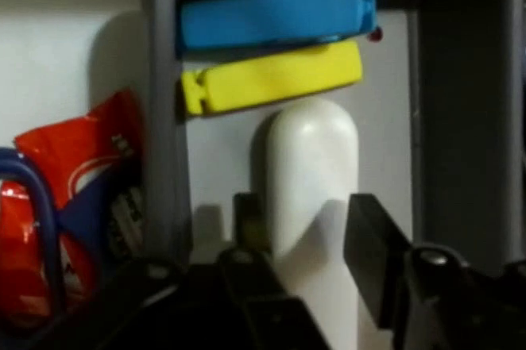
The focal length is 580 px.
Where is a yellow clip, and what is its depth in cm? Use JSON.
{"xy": [276, 77], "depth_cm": 18.3}
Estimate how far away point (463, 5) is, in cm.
18.7
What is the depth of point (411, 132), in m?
0.209
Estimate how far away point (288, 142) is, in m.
0.183
